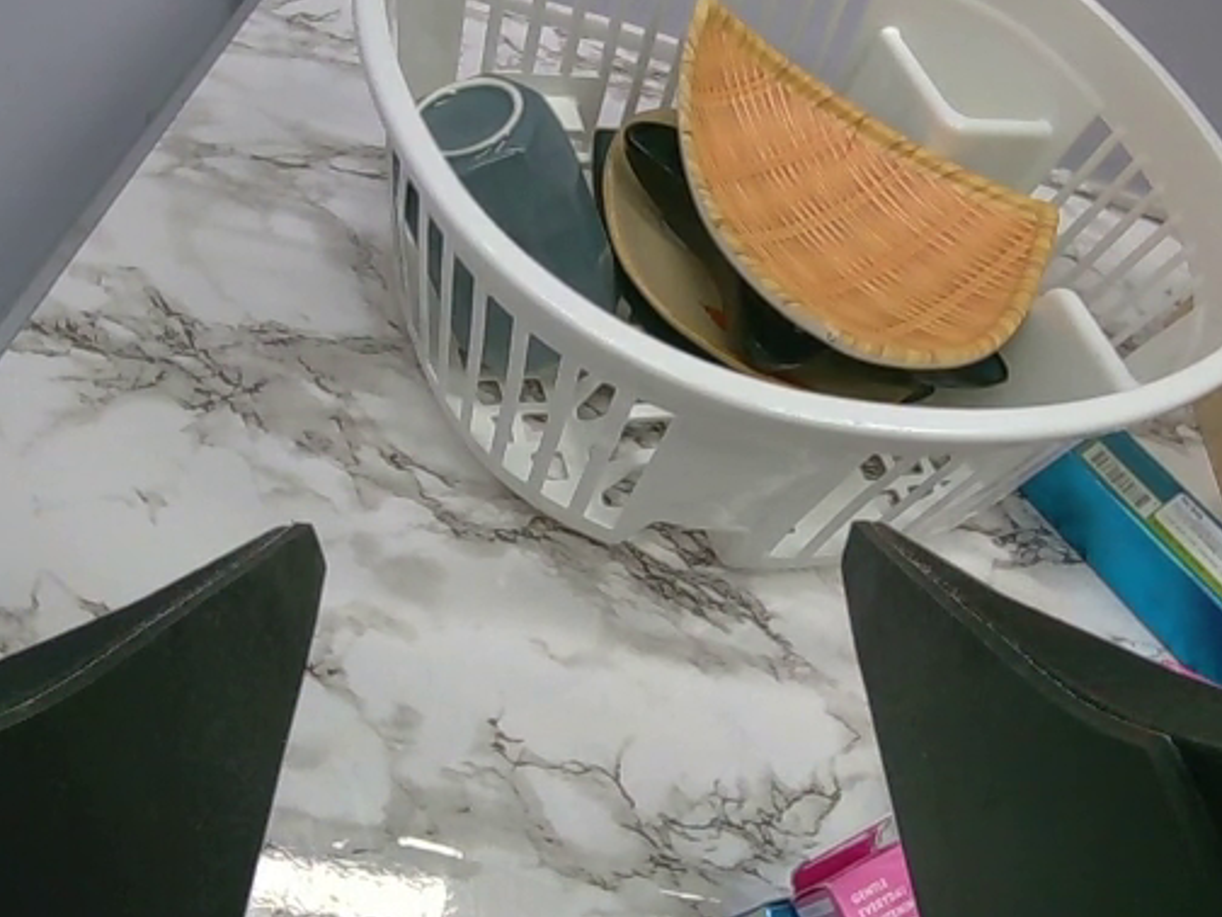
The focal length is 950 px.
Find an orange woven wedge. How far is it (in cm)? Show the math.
Position in the image: (888, 248)
Edge pixels: (680, 114), (1018, 323)
Size in the image = sqrt((1018 - 680)^2 + (323 - 114)^2) = 397 px
Real size ≈ 19.1 cm
Distance = focal length * real size / size in the image = 950 * 19.1 / 397 = 45.7 cm
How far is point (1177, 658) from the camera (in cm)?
47.9
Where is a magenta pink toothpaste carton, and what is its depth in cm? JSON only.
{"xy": [857, 903], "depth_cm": 29.1}
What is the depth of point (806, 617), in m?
0.439
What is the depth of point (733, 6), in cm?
51.9
